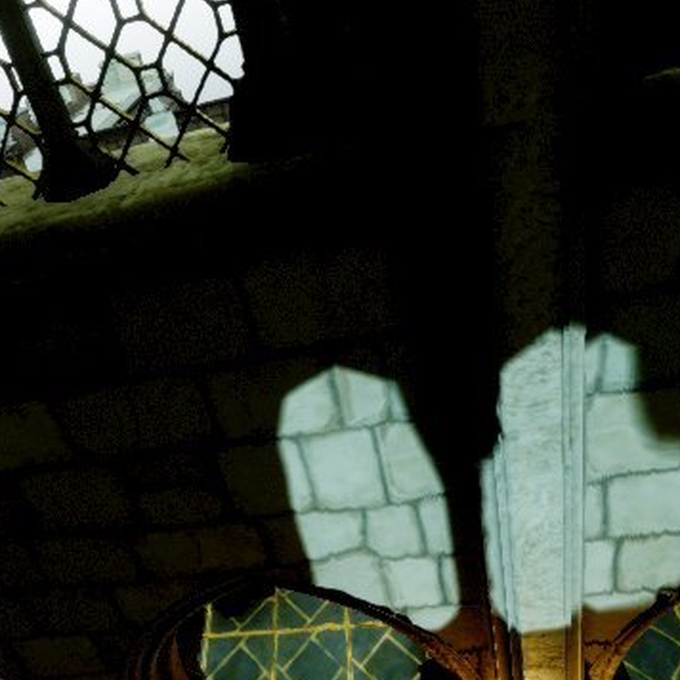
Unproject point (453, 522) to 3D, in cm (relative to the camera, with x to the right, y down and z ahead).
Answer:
(53, 90, 330)

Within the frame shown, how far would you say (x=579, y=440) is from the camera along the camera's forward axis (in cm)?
296

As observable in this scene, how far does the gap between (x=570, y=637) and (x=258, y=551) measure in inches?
68.8

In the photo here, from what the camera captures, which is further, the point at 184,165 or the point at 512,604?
the point at 512,604

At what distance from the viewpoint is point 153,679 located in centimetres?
428

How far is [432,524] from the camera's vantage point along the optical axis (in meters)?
3.30

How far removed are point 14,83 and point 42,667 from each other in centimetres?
379

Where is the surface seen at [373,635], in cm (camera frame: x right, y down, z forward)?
(32, 369, 825)

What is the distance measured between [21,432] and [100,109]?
2979 cm

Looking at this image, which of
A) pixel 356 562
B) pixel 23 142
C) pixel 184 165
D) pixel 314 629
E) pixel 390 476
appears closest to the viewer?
pixel 184 165

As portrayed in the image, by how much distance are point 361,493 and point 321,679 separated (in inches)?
229

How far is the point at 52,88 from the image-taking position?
2.17 metres

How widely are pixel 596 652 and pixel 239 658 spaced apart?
5547 millimetres

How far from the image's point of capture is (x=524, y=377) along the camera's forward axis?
259 centimetres

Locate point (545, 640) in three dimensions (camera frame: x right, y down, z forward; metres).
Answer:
(1.04, 1.58, 3.64)

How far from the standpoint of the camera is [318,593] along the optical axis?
3734mm

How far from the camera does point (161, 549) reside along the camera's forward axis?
3.35 metres

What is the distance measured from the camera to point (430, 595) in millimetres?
3629

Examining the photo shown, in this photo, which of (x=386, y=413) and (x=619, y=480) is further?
(x=619, y=480)

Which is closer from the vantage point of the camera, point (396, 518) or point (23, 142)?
point (396, 518)

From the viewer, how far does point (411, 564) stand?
349 centimetres

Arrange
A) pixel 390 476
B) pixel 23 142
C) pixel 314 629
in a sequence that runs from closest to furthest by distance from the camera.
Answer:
1. pixel 390 476
2. pixel 314 629
3. pixel 23 142

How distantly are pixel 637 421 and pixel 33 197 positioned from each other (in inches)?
110
